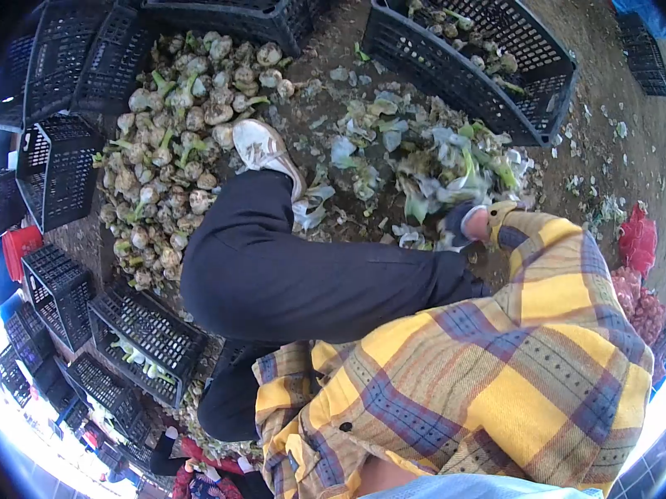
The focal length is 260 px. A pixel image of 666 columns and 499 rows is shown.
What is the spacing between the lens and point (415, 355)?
0.645ft

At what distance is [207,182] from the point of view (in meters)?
0.587

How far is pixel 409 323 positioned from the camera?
0.744ft

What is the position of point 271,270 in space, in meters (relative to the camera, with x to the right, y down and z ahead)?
(-0.056, 0.019, 0.227)

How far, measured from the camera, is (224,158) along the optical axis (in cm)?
60.4

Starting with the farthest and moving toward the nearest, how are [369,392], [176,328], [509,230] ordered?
[176,328] > [509,230] > [369,392]

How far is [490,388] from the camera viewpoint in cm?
12.2

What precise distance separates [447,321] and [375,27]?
1.696 ft

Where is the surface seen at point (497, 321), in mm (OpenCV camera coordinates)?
(139, 62, 178)

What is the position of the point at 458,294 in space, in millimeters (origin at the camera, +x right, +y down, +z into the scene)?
(170, 62, 316)

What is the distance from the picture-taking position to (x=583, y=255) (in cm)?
17.9

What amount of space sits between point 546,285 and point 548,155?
2.273 feet

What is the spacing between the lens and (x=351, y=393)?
0.236m

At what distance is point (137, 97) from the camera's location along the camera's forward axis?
1.467 ft

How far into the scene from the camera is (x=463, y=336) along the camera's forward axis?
0.185 m

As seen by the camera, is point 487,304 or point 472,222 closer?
point 487,304

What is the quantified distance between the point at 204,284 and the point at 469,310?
0.237m

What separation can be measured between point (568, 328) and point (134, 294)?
107.4 cm

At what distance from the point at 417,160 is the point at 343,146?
17.2 cm

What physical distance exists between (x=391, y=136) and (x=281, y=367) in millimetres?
541

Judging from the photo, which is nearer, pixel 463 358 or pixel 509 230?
pixel 463 358

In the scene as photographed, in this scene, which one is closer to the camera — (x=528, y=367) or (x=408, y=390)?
(x=528, y=367)

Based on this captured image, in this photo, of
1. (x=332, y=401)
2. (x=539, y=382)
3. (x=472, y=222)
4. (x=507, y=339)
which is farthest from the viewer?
(x=472, y=222)
